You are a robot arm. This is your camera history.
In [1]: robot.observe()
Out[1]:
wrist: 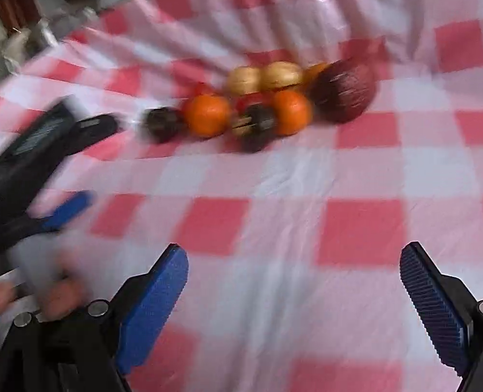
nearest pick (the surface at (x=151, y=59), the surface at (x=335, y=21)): The surface at (x=335, y=21).
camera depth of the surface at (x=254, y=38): 31 centimeters.
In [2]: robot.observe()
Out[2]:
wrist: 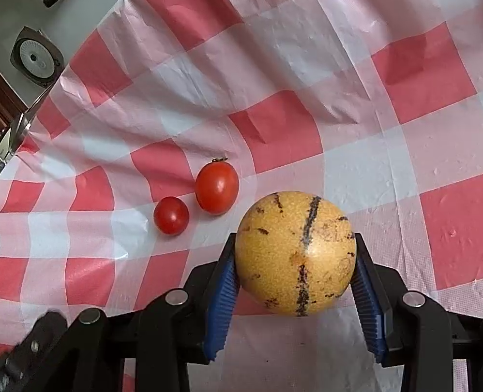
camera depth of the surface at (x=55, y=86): 23 centimeters.
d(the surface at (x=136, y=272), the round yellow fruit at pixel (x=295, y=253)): 21 centimeters.
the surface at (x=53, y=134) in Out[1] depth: 15 centimeters.
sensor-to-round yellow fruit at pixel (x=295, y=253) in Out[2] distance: 9 centimeters.
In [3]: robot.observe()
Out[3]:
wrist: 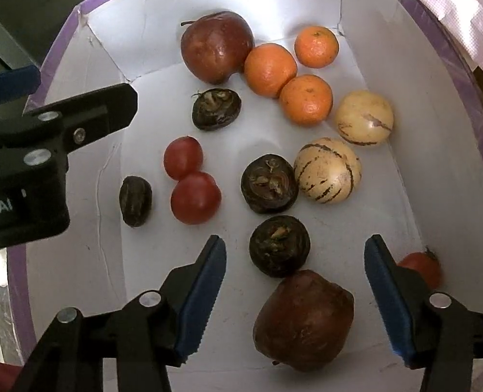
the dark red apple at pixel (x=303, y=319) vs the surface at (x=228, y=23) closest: The dark red apple at pixel (x=303, y=319).
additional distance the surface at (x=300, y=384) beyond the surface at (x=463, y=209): 6 centimeters.
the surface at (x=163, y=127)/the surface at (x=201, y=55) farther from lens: The surface at (x=163, y=127).
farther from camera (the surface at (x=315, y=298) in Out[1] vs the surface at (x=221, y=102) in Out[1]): The surface at (x=221, y=102) in Out[1].
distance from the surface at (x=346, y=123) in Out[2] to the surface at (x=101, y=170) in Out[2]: 25 centimeters.
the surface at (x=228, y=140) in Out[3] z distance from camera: 26 centimeters.
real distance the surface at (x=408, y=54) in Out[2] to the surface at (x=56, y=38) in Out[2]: 116 centimeters.
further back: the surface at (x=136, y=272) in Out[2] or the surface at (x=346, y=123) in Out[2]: The surface at (x=136, y=272) in Out[2].
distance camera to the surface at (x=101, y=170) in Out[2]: 30 centimeters.
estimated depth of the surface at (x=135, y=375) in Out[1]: 16 centimeters.
